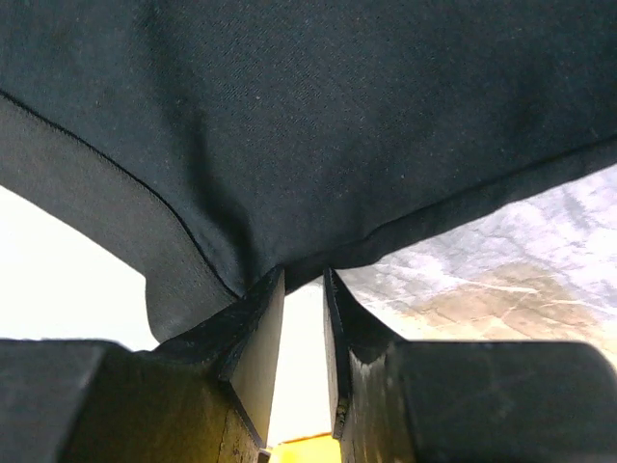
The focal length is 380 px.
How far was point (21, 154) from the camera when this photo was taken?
0.468 feet

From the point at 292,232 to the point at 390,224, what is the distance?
3.4 centimetres

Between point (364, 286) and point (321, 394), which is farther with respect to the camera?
point (321, 394)

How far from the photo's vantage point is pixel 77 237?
174mm

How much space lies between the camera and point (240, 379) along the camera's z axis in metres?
0.080

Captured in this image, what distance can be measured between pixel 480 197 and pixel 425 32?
4.9 centimetres

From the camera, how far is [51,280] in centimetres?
20.7

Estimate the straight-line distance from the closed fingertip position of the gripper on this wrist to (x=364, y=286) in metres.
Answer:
0.025

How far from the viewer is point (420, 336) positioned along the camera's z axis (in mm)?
163

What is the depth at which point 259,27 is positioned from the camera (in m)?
0.094

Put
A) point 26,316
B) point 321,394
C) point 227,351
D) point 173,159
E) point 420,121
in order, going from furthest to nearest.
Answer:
1. point 26,316
2. point 321,394
3. point 173,159
4. point 420,121
5. point 227,351

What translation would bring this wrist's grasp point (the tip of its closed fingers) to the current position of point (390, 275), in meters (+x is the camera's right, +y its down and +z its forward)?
(0.034, -0.001, -0.007)

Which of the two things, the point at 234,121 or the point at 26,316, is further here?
the point at 26,316

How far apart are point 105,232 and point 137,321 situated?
74 millimetres

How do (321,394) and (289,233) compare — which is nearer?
(289,233)

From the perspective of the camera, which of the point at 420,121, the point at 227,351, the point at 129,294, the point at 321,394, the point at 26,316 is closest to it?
the point at 227,351

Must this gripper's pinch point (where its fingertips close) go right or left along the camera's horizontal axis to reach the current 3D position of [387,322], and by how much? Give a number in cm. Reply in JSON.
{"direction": "right", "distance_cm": 3.6}

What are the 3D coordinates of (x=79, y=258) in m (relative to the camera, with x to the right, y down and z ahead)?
(-0.117, 0.015, 0.185)

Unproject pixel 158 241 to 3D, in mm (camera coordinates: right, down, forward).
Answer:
(-66, 5, 158)

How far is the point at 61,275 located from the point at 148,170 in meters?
0.114

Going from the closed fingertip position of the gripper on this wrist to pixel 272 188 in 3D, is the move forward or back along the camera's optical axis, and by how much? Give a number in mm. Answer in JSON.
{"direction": "back", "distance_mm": 24}

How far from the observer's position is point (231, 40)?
0.097 m

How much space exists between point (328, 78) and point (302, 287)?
8.8 centimetres

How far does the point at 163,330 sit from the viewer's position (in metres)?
0.200

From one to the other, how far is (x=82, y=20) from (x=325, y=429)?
26.0 cm

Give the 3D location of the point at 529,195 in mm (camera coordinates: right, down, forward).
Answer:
(60, -10, 106)

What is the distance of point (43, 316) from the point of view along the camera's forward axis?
244mm
